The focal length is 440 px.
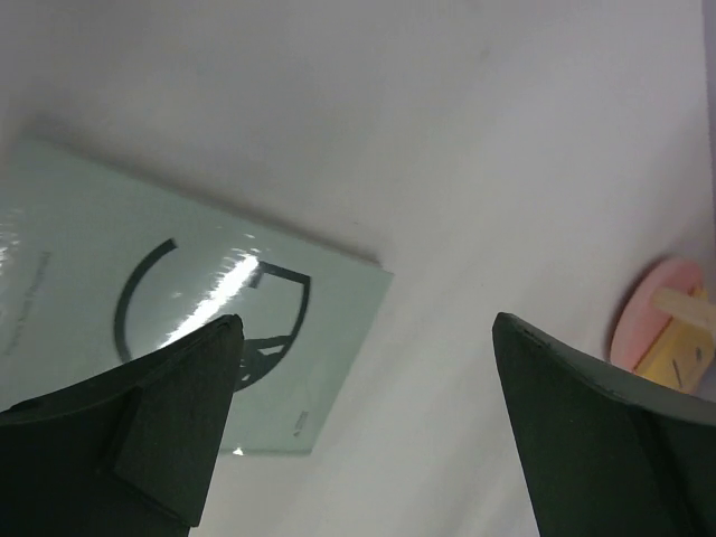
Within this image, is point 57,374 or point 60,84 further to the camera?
point 57,374

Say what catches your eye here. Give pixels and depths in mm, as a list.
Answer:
- yellow book (671, 358): 588 mm

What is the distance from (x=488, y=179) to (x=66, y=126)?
27.6 cm

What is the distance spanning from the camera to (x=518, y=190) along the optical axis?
368 mm

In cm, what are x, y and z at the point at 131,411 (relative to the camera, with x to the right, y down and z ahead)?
(-4.4, 2.7, 8.1)

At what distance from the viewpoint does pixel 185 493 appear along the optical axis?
10.4 cm

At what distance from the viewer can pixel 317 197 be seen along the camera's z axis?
27.1cm

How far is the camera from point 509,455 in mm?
529

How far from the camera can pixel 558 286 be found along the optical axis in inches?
17.87

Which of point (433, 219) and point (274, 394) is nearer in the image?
point (274, 394)

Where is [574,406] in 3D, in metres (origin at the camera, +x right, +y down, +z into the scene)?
(0.044, 0.029, 0.090)

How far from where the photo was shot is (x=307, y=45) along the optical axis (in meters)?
0.236

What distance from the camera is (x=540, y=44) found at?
32.4 centimetres

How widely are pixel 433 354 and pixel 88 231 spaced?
278 millimetres

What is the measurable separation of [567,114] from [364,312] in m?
0.243

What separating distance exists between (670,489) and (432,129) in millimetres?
269

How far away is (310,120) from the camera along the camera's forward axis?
251mm

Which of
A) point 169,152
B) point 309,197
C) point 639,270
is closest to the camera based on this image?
point 169,152
